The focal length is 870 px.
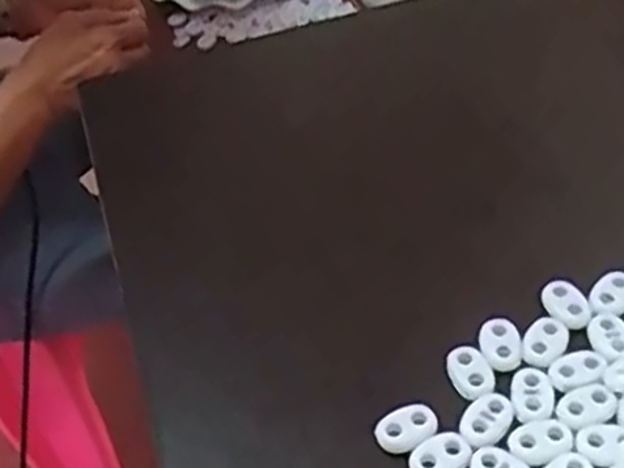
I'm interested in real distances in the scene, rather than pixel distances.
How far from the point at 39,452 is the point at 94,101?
0.653m

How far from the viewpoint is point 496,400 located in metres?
0.312

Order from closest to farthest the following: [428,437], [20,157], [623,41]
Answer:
[428,437] → [623,41] → [20,157]

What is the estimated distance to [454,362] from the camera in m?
0.324

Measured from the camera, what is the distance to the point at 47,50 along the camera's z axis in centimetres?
73.8

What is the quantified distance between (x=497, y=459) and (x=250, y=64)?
326 mm

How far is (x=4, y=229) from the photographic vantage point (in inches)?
31.01

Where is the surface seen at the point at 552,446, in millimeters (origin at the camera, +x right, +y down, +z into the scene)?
(83, 74, 297)

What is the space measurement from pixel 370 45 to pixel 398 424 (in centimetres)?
31.5

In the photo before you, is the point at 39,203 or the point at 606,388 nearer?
the point at 606,388

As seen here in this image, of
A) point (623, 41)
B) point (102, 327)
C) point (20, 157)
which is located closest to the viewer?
point (623, 41)

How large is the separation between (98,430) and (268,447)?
77.5cm

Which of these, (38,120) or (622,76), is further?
(38,120)

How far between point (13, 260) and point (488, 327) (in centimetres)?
61.0

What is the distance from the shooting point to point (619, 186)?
0.589 m

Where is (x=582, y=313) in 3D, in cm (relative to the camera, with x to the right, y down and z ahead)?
(10.5, 3.1, 33.5)

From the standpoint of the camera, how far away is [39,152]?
75.3cm

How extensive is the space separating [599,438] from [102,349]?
0.736 metres

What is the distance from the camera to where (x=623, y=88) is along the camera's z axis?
56.1 centimetres

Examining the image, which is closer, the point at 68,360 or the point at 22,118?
the point at 22,118

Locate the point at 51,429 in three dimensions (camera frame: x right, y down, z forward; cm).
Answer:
(-30.9, 23.2, 102.3)

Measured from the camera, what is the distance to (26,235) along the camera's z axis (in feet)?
2.660

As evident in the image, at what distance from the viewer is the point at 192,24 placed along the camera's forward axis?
0.945 meters
